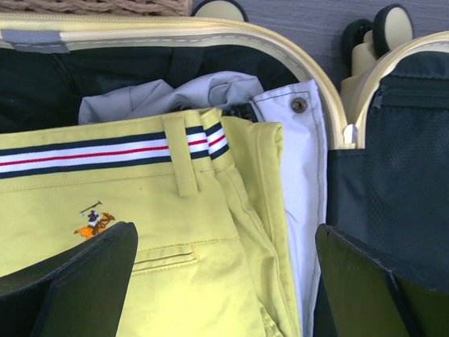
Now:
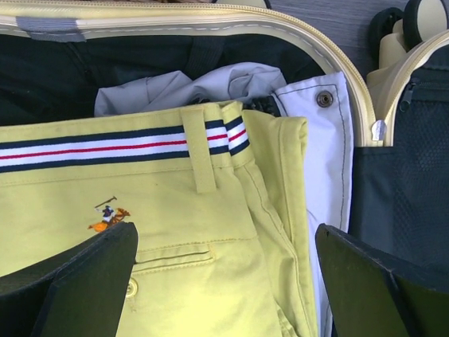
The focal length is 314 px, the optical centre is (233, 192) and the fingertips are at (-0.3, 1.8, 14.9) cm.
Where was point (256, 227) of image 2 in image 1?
[238, 227]
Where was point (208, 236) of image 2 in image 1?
[192, 237]
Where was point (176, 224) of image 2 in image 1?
[160, 227]
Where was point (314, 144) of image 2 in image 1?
[290, 148]
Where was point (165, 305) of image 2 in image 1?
[150, 306]
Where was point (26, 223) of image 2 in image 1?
[12, 229]
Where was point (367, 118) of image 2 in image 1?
[339, 122]
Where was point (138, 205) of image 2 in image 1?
[122, 209]
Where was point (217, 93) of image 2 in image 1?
[198, 101]
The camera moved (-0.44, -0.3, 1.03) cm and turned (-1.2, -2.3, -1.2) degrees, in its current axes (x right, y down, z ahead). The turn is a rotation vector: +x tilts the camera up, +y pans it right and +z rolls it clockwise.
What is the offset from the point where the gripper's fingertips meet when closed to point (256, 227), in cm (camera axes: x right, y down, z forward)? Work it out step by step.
Same point in image 1: (238, 227)
Lens distortion: small
Corrected for the turn = (238, 227) rotated by (1.2, 2.3, 1.2) degrees = (250, 221)
Shift in x = 250 - 256 = -6 px, too small to triangulate
Depth ~ 22.8 cm
Right of the camera = (x - centre x) * depth / focal length = (256 - 233) * 22.8 / 314 = 1.7 cm
Down from the camera = (y - centre y) * depth / focal length = (227 - 192) * 22.8 / 314 = 2.5 cm
Offset = (right, down, depth) - fingertips = (1.7, 2.5, 22.8) - (-0.3, 1.8, 14.9) = (2.0, 0.7, 7.9) cm
Between the fingers? no
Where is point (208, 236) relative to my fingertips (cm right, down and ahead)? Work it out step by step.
Same point in image 1: (192, 237)
Lens distortion: small
Corrected for the turn = (192, 237) rotated by (1.2, 2.3, 1.2) degrees = (204, 229)
Shift in y = 229 - 236 = -7 px, too small to triangulate
Depth ~ 22.2 cm
Right of the camera = (x - centre x) * depth / focal length = (208 - 233) * 22.2 / 314 = -1.8 cm
Down from the camera = (y - centre y) * depth / focal length = (236 - 192) * 22.2 / 314 = 3.1 cm
Offset = (right, down, depth) - fingertips = (-1.8, 3.1, 22.2) - (-0.3, 1.8, 14.9) = (-1.5, 1.3, 7.3) cm
Between the fingers? no
